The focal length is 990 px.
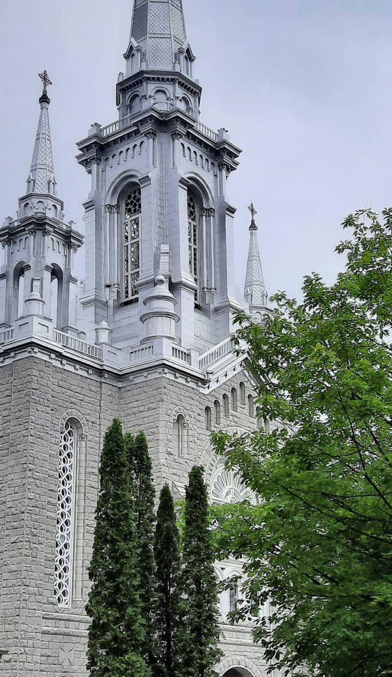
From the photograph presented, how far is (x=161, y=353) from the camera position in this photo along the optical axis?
1320 inches

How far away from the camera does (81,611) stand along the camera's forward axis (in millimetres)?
30277

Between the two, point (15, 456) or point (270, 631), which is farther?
point (15, 456)

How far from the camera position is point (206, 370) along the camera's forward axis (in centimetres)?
3550

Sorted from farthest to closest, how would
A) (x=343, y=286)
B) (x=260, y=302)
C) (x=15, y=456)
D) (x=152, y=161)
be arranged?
(x=260, y=302)
(x=152, y=161)
(x=15, y=456)
(x=343, y=286)

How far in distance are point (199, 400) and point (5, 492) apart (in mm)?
7972

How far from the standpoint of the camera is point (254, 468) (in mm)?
16801

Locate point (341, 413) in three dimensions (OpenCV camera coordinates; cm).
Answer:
(218, 112, 1504)

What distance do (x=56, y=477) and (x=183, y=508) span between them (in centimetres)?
857

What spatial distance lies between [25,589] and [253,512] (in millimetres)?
13520

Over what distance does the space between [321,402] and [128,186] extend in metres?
27.1

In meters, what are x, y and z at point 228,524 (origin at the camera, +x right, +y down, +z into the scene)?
(0.56, 3.17, 17.29)

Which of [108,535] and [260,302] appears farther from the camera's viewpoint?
[260,302]

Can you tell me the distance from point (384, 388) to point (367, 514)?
187 cm

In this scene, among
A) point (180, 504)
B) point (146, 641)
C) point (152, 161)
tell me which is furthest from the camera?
point (152, 161)

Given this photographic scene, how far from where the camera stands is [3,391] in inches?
1240

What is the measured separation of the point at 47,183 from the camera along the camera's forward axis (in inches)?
1691

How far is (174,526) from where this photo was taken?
71.3 feet

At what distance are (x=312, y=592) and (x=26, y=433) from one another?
1653cm

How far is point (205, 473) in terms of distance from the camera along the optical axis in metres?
34.8

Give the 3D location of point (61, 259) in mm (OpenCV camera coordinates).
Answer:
(-5881, -3439, 43074)

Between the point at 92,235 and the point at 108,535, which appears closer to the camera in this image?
the point at 108,535

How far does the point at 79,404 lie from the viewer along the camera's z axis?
32.3 meters
